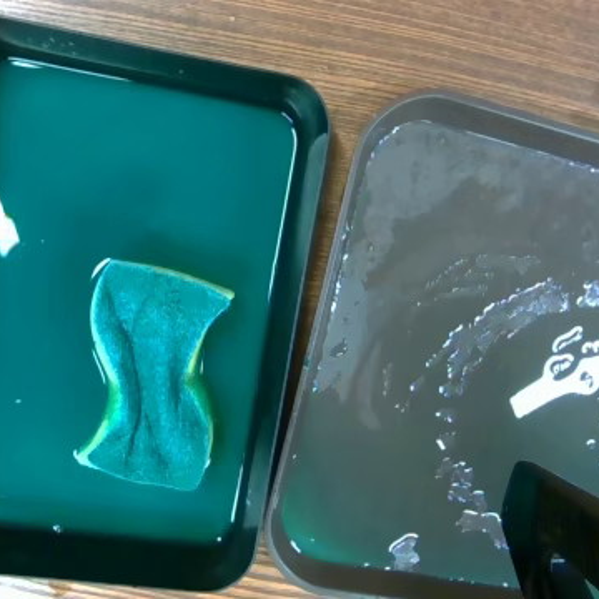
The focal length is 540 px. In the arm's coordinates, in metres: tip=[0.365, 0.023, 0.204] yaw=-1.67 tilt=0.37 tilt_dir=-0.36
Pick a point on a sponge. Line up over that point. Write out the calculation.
Sponge: at (158, 306)
Spot straight below the gripper: (197, 332)
Offset right in the picture ≈ -0.019 m
Offset up in the picture ≈ 0.014 m
Picture right, in the arm's axes = (cos(yaw), sin(yaw)) = (cos(-1.67), sin(-1.67)) = (-0.099, -0.995)
Picture up, in the arm's axes = (-sin(yaw), cos(yaw)) = (0.995, -0.099)
Move = offset right × picture right + offset up × picture up = -0.019 × (-0.099, -0.995) + 0.014 × (0.995, -0.099) = (0.016, 0.018) m
Target = tip + move = (0.365, 0.023) + (0.016, 0.018) = (0.381, 0.041) m
Distance to move = √(0.016² + 0.018²) = 0.024 m
Lined up to begin with (within 0.02 m)? 0.024 ≥ 0.02, so no
